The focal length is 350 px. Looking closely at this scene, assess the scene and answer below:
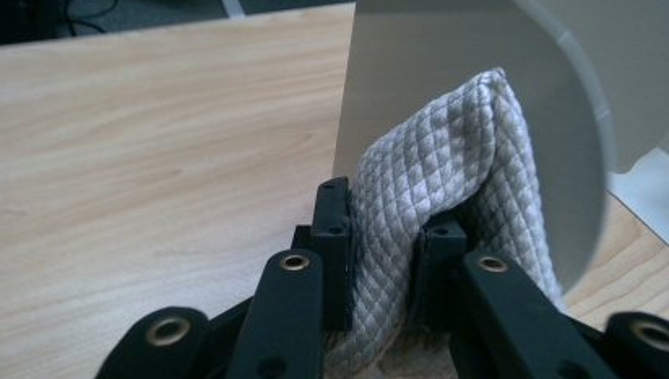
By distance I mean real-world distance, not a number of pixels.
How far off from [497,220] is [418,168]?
0.022 metres

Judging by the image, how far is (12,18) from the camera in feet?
3.316

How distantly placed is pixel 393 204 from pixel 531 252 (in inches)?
1.26

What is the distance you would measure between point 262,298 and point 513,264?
0.164ft

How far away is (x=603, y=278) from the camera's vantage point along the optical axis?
230 mm

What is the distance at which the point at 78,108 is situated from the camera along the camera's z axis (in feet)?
0.874

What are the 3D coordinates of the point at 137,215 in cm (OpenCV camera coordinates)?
(-12.4, 1.6, 22.2)

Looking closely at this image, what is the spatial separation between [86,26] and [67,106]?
1.375m

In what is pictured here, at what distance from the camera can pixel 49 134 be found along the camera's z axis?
9.85 inches

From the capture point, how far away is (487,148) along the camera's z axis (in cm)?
7.8

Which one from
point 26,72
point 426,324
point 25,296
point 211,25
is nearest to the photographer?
point 426,324

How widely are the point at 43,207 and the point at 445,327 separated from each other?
0.249 meters

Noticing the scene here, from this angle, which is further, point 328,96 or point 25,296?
point 328,96

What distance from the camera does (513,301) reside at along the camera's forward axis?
0.197 ft

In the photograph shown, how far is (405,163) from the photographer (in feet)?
0.271

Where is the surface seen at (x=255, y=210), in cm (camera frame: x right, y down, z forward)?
(-5.2, 1.4, 23.3)

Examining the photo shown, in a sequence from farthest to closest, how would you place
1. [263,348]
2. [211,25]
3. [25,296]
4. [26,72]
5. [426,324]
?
[211,25] > [26,72] > [25,296] > [426,324] > [263,348]

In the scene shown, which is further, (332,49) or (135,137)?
(332,49)

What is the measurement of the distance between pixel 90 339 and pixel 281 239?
111 millimetres

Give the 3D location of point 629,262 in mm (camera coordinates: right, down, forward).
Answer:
(203, 50, 239)

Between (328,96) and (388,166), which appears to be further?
(328,96)

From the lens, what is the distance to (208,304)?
0.643ft

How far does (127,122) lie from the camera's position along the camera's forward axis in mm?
264
